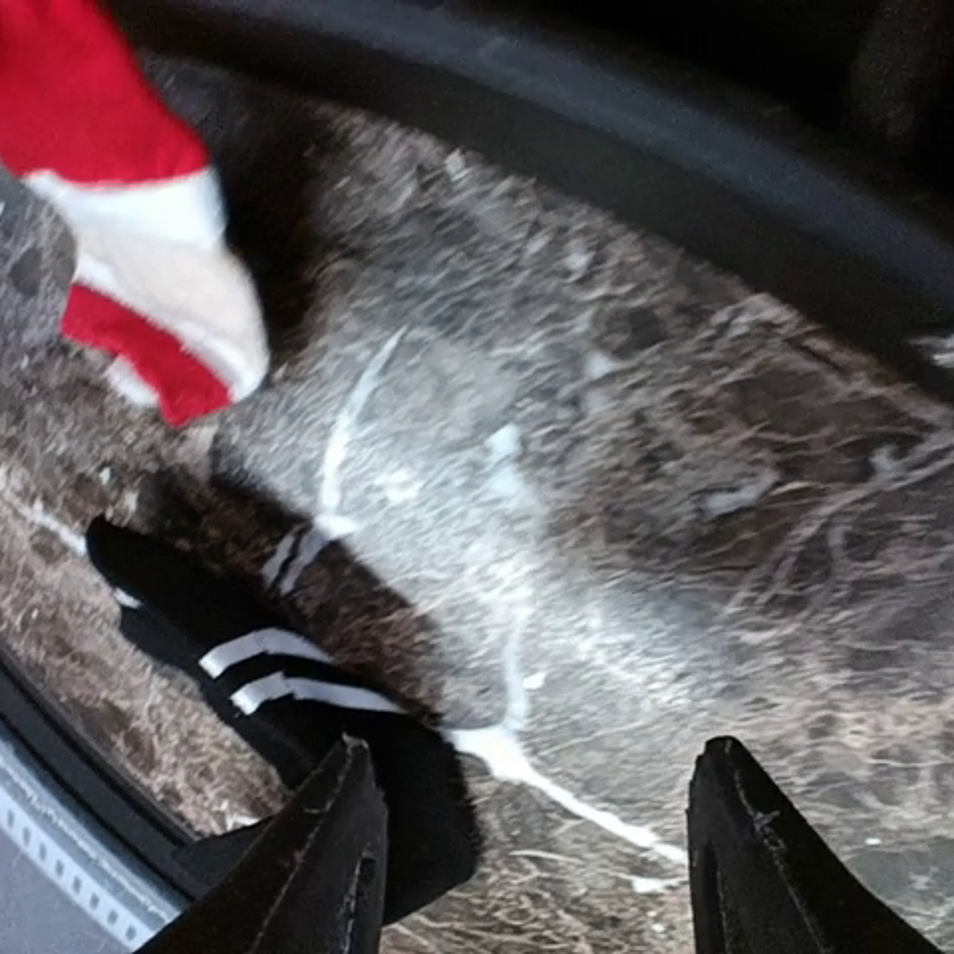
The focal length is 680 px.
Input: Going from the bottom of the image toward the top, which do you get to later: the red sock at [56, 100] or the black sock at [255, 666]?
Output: the red sock
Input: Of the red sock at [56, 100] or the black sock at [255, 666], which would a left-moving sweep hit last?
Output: the red sock
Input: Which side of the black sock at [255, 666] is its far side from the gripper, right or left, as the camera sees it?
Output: left
